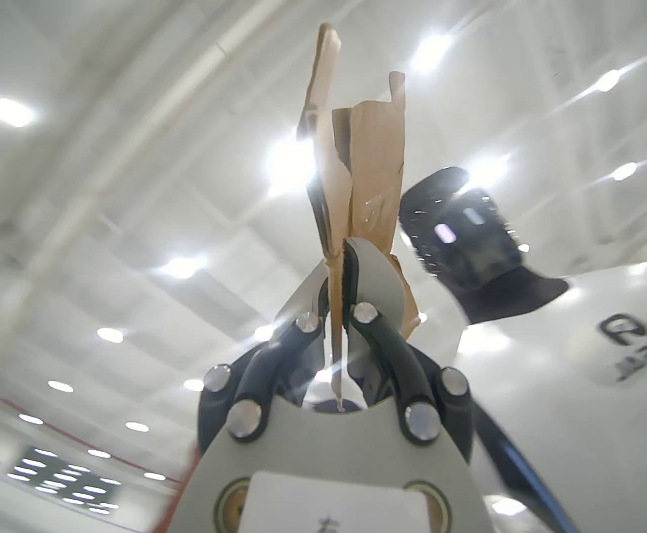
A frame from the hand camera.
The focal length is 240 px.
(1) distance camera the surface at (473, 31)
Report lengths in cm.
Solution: Close to 306.2 cm.
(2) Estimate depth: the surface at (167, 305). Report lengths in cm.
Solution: It's about 409.9 cm away.
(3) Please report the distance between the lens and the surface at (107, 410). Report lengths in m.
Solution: Its depth is about 4.432 m.
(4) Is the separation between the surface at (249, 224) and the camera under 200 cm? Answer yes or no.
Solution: no
